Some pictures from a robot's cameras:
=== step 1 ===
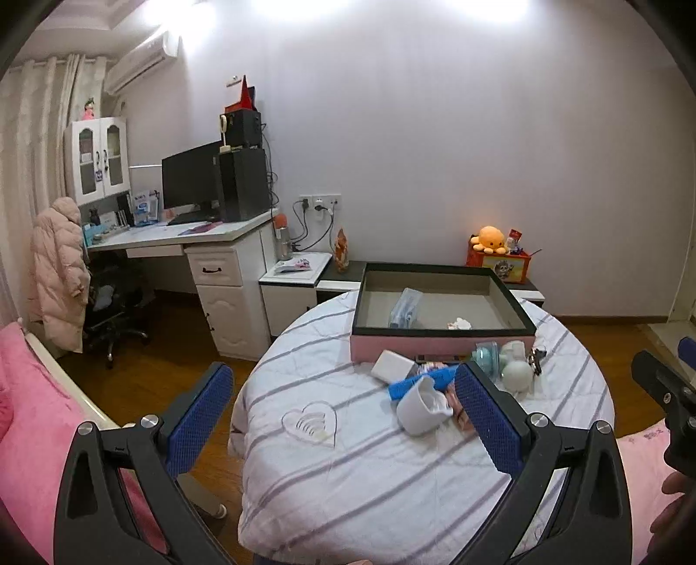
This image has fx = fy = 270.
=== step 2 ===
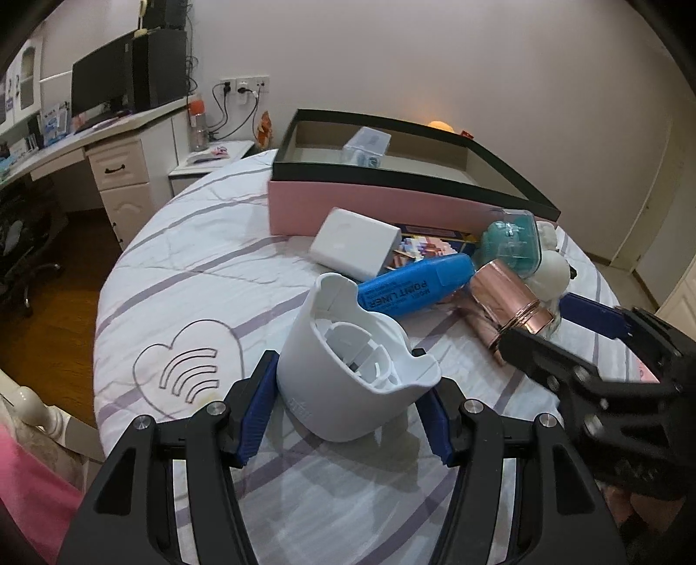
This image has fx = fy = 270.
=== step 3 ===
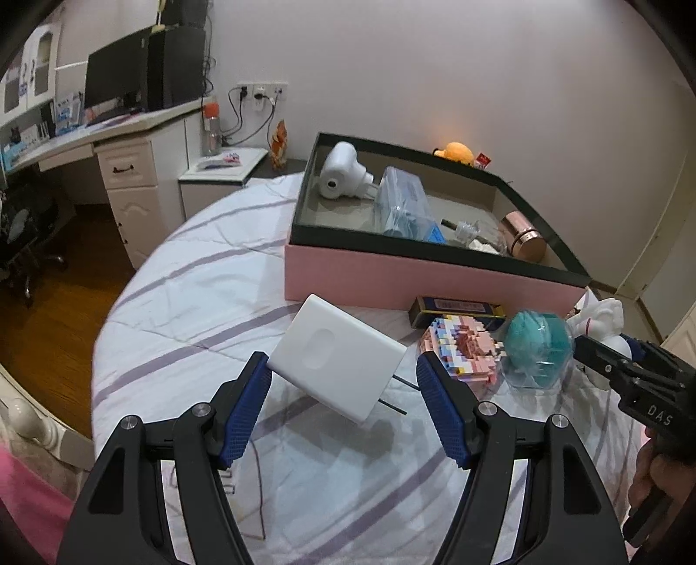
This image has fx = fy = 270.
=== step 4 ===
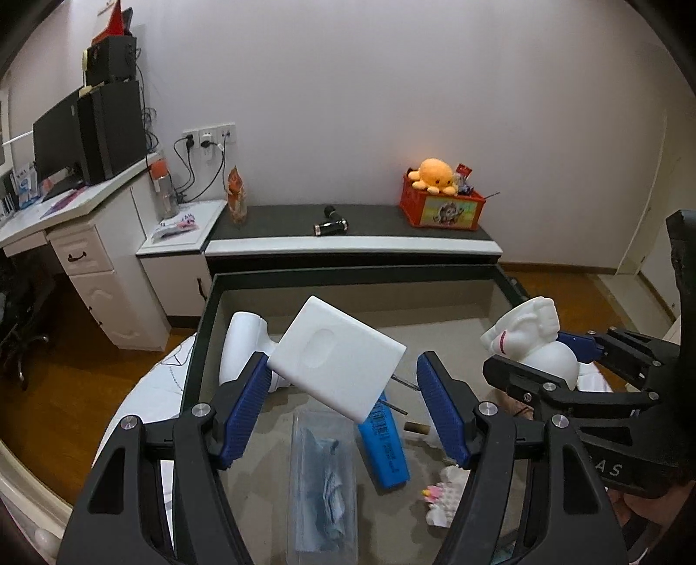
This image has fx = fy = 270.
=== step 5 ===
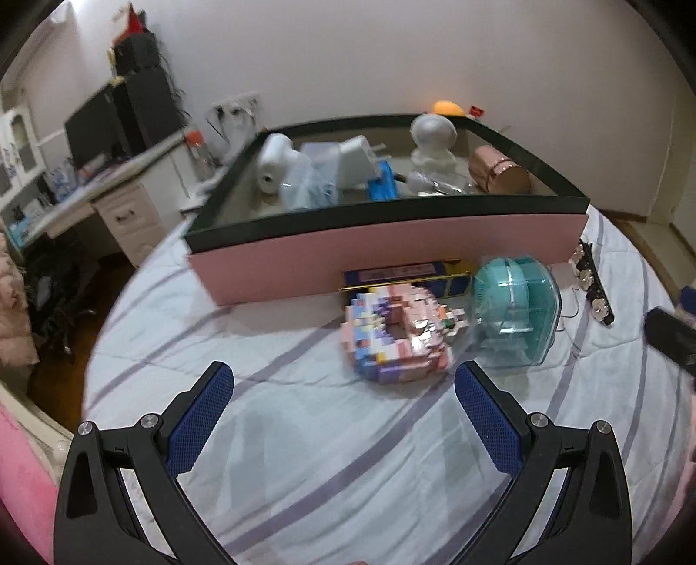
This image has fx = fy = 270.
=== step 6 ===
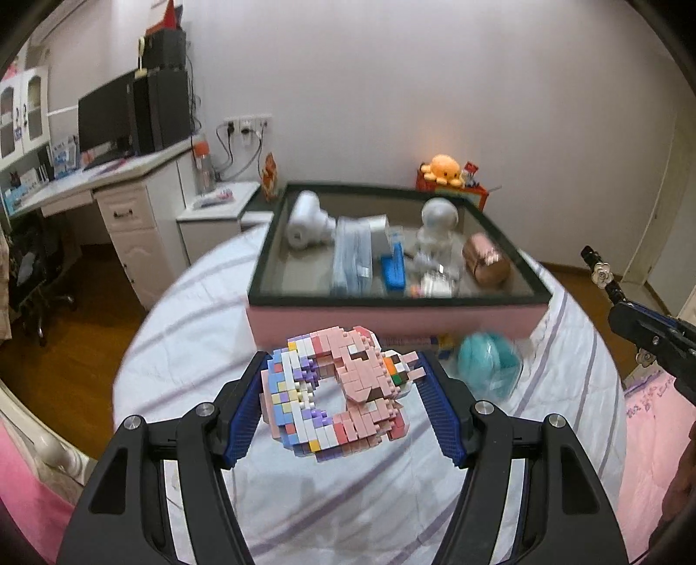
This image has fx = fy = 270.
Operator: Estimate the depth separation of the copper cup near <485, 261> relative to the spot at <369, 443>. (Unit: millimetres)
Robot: roughly 192 mm
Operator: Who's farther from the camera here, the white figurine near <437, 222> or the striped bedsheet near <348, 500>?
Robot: the white figurine
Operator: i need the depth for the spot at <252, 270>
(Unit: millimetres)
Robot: roughly 294 mm
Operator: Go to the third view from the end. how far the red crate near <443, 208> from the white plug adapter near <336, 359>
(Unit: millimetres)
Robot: roughly 1060 mm
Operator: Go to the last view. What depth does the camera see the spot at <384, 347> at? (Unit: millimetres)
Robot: roughly 209 mm
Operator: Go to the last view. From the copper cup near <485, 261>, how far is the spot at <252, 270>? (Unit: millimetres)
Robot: roughly 267 mm
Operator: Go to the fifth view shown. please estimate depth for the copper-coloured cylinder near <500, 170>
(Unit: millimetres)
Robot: roughly 191 mm
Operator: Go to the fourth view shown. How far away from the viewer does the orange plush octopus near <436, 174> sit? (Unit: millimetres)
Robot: roughly 932 mm
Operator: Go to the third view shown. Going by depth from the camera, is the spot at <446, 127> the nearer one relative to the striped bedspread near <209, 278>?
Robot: no
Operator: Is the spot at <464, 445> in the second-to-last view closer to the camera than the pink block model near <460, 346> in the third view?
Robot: yes
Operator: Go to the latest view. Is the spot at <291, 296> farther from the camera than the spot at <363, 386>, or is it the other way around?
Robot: the spot at <291, 296>
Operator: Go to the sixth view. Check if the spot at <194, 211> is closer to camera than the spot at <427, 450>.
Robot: no
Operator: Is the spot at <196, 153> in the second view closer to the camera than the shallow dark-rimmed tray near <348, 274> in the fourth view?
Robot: no
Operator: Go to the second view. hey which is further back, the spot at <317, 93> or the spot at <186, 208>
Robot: the spot at <317, 93>
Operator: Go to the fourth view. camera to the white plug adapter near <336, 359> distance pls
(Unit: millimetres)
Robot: roughly 107 mm
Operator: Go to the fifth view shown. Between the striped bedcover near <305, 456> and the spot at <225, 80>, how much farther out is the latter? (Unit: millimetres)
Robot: roughly 782 mm
